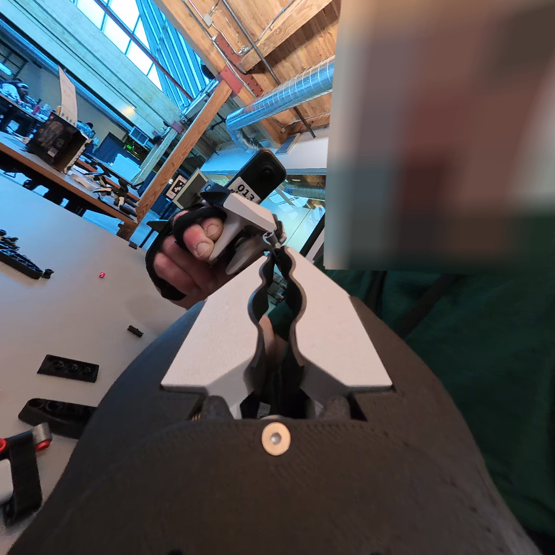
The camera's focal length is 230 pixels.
does point (174,56) sit closer to the lens than point (516,331) does
Answer: no
Which is the more faraway one, point (529,312) or point (300,86)?
Answer: point (300,86)
In this picture, how far from the camera is point (92,69)?
Answer: approx. 4963 millimetres
How far apart, point to point, are point (516,331) and point (92,69)?
Answer: approx. 7748 millimetres
what's the real distance point (174,56) to point (300,86)
Answer: approx. 3529 millimetres
What's the camera depth reading for point (286,344)?
Answer: approx. 398 millimetres
